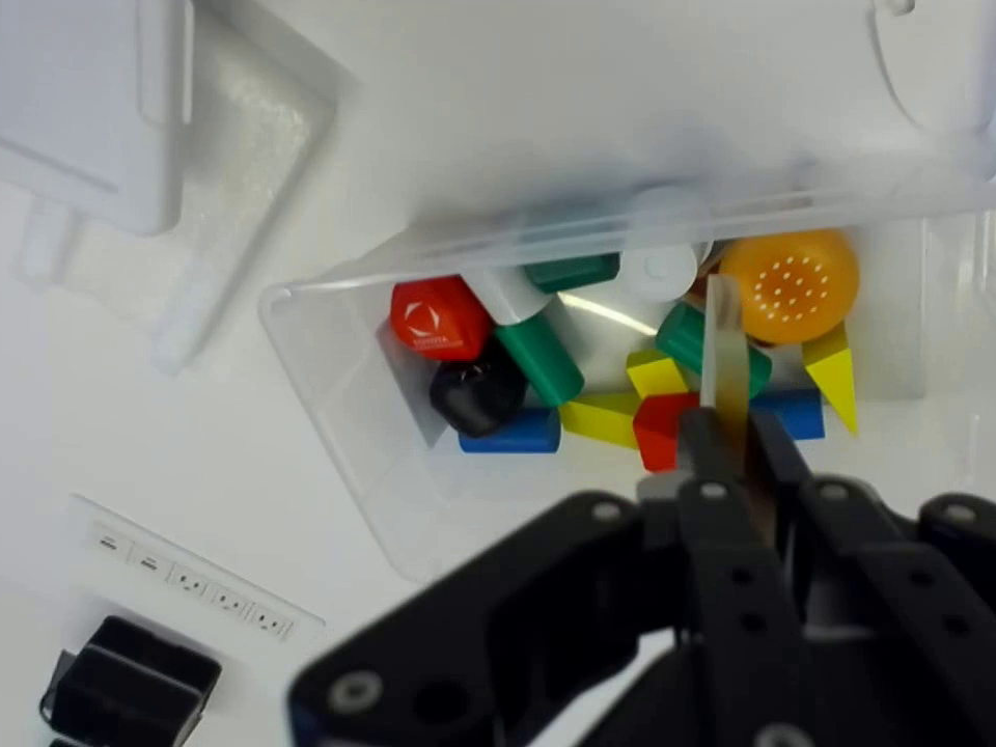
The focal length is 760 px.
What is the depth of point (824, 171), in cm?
37.0
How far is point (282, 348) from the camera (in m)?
0.347
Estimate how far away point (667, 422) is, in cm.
41.5
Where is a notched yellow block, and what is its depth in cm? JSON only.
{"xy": [595, 413], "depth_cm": 44.8}
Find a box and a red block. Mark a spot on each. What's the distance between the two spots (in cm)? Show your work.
Box: pixel (949, 323), depth ≈ 40.3 cm
Red block: pixel (438, 314), depth ≈ 39.3 cm
Difference across the image ≈ 26.9 cm
Depth difference = 40.3 - 39.3 = 1.0 cm
Distance = sqrt(difference across the image^2 + depth difference^2) = sqrt(26.9^2 + 1.0^2) = 26.9 cm
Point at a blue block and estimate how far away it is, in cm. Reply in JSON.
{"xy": [529, 434], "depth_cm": 44.3}
